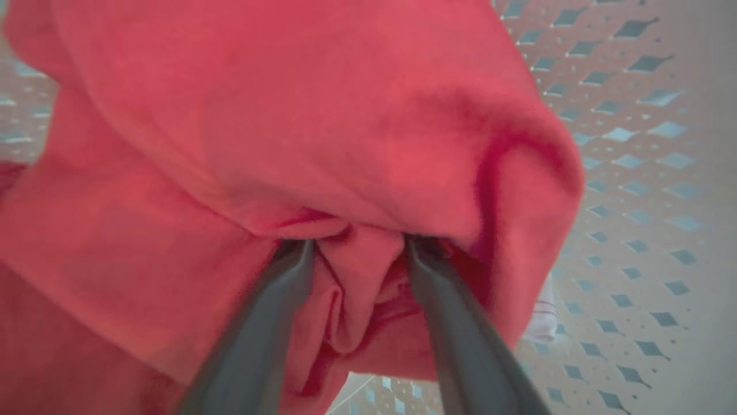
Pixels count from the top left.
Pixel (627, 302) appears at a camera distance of 109 mm.
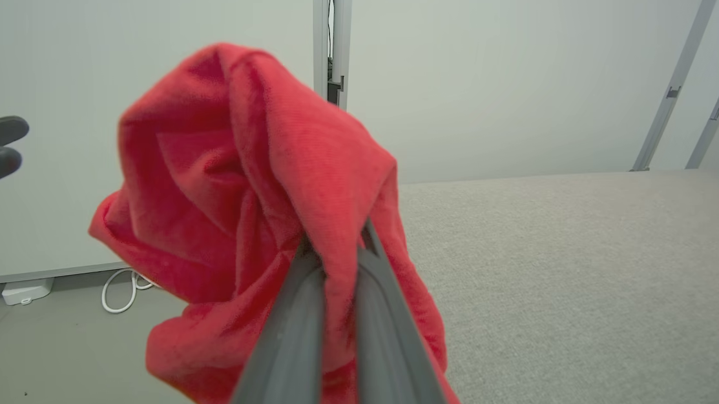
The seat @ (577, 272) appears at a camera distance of 344 mm.
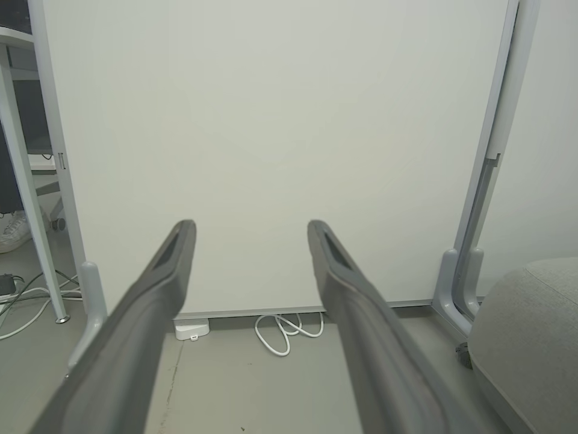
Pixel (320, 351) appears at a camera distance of 793 mm.
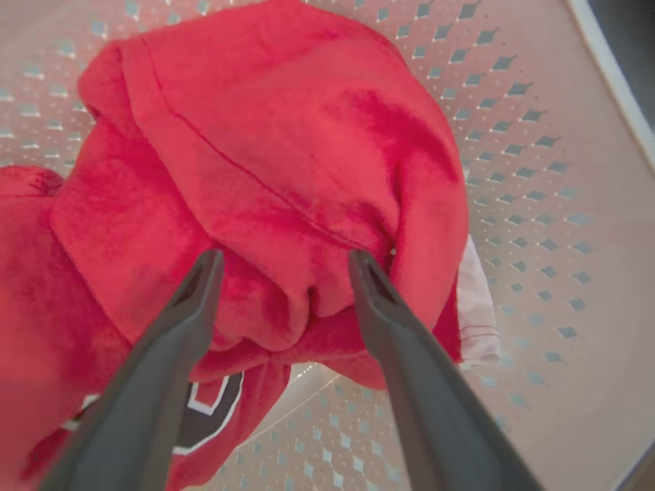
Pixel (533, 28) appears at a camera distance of 119 mm.
